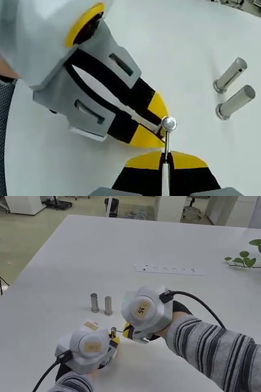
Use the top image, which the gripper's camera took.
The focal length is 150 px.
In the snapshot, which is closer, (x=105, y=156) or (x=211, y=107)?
(x=105, y=156)

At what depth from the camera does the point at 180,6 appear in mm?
314

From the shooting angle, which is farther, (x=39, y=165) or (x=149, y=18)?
(x=149, y=18)

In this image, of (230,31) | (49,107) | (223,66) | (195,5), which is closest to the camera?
(49,107)

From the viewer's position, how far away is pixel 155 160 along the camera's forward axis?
0.097 m

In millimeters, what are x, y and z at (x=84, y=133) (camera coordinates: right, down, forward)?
(-36, 28, 112)

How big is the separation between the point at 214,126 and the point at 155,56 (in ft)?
0.460

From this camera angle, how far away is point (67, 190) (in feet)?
0.476

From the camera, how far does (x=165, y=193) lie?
0.146 m

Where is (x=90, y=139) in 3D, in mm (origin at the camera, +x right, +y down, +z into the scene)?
(-49, 50, 175)

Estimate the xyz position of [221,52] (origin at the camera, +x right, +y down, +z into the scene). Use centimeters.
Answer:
(17.5, -8.9, 24.8)

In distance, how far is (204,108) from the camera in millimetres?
195

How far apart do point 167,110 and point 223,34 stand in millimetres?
240

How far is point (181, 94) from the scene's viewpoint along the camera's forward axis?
0.205 m

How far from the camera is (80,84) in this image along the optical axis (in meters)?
0.112

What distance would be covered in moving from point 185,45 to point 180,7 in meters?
0.145

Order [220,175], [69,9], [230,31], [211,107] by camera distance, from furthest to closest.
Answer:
[230,31] → [211,107] → [220,175] → [69,9]

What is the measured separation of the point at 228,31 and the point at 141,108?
0.316 meters

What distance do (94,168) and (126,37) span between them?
209 mm

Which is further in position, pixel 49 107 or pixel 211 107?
pixel 211 107

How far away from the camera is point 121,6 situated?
298 millimetres

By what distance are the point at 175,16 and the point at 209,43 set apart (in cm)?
9.9

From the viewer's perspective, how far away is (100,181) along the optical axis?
15.3cm
